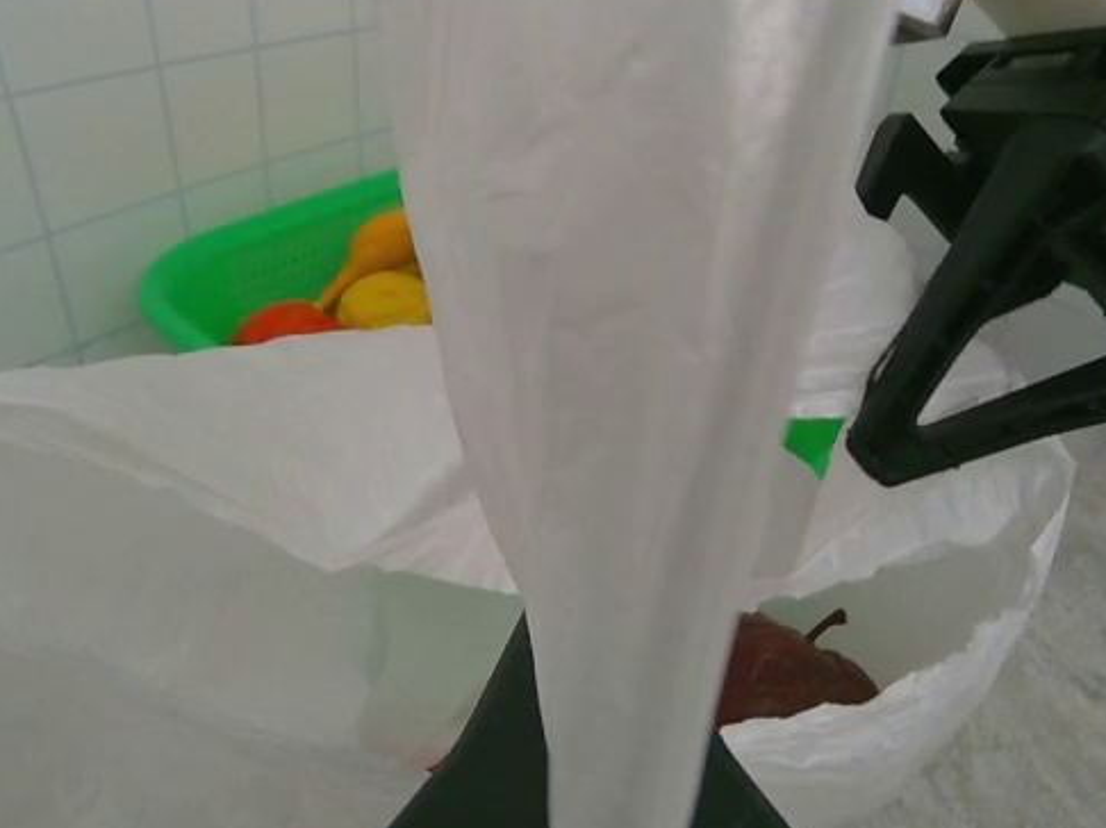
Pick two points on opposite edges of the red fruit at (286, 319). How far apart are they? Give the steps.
True size: about 4.9 cm
Endpoints: (240, 328), (325, 313)
Size in the image = sqrt((325 - 240)^2 + (328 - 313)^2) = 86 px
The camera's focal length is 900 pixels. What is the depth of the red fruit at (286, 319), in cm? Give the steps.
Distance from the camera = focal length * true size / size in the image = 900 * 4.9 / 86 = 51.3 cm
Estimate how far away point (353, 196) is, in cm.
60.2
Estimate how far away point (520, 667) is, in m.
0.070
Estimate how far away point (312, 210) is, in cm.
58.3
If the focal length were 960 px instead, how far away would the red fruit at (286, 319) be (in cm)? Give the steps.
Distance from the camera = focal length * true size / size in the image = 960 * 4.9 / 86 = 54.7 cm
